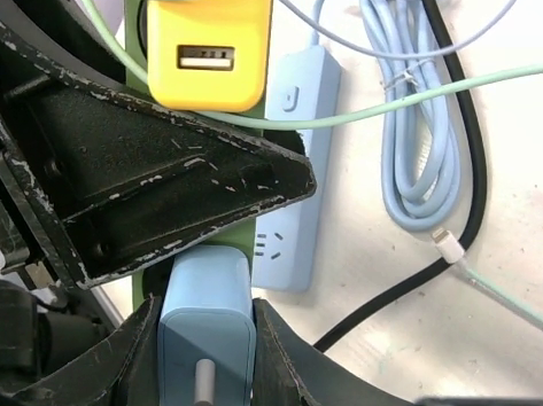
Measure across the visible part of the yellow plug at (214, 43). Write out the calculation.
Physical span ≈ 2.4 cm
Opposite edges: (148, 43), (268, 43)
Span in pixels = 268 − 148 = 120 px
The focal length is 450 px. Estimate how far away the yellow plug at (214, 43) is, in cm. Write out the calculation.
Distance from the camera = focal length × physical span / span in pixels = 450 × 2.4 / 120 = 9.0 cm
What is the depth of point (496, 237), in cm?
24.1
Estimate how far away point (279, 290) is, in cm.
30.4
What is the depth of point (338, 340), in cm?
29.2
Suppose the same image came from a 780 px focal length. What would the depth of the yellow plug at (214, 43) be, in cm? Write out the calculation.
Distance from the camera = focal length × physical span / span in pixels = 780 × 2.4 / 120 = 15.6 cm
